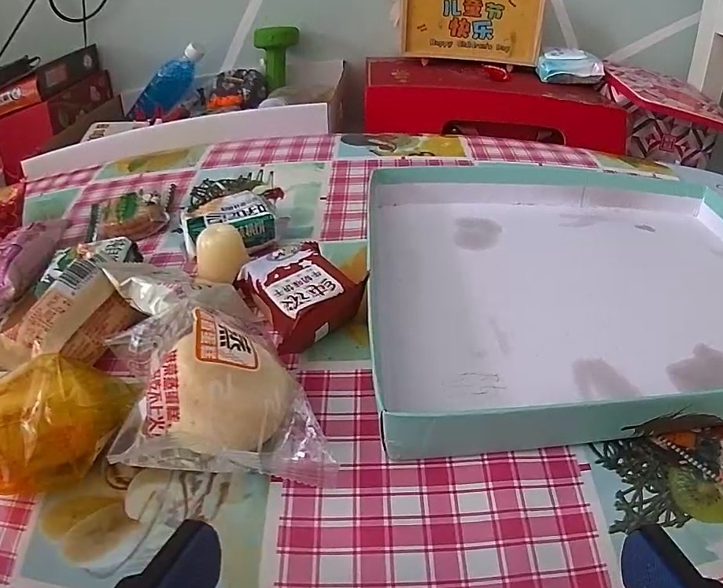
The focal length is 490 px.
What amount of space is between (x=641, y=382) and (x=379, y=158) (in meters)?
0.297

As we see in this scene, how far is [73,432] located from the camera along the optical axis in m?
0.170

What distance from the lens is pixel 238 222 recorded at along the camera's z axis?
0.307m

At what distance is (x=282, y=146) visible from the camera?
1.477 feet

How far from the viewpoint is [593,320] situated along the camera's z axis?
0.246 metres

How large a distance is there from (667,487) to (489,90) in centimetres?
49.5

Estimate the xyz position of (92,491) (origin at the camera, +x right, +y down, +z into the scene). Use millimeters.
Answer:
(-123, 81, 179)

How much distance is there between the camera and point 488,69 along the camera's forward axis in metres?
0.581

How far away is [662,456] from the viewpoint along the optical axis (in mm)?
177

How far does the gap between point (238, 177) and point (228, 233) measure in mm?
151

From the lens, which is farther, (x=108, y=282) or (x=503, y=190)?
(x=503, y=190)

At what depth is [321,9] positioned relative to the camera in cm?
69.1

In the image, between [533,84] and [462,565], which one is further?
[533,84]

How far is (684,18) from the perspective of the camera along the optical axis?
630 millimetres

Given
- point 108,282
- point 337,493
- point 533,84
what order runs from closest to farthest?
point 337,493, point 108,282, point 533,84

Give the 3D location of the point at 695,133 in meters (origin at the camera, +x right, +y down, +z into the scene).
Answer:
(0.483, -0.269, 0.577)

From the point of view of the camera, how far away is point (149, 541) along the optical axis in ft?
0.526

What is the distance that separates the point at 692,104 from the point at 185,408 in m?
0.721

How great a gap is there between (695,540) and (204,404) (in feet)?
0.650

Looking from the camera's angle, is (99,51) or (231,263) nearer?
(231,263)

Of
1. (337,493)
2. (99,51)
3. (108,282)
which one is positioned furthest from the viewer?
(99,51)

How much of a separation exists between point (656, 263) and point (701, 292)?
1.55 inches

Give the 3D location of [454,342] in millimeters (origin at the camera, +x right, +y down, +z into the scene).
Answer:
(47, 24, 240)
